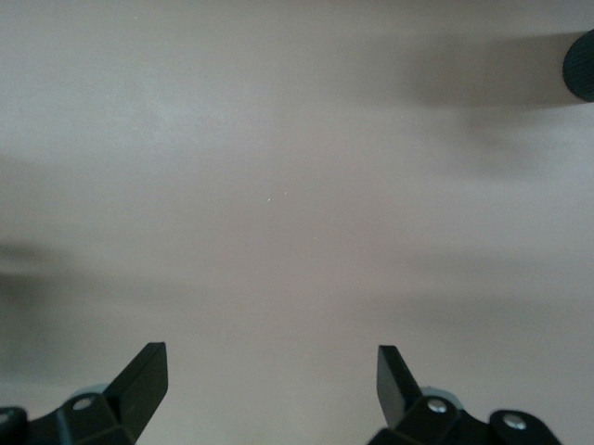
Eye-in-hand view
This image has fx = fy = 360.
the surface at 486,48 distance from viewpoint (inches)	20
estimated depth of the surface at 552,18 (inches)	19
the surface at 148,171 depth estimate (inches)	22
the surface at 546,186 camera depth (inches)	20
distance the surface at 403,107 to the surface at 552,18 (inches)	9
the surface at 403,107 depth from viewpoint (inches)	20
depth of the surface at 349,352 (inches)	23
